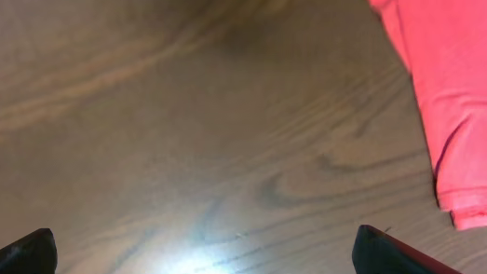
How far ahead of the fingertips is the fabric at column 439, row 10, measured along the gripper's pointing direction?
About 0.304 m, forward only.
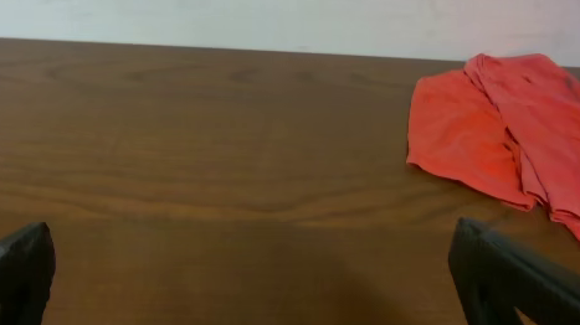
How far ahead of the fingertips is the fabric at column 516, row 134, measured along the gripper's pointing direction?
About 0.307 m, forward only.
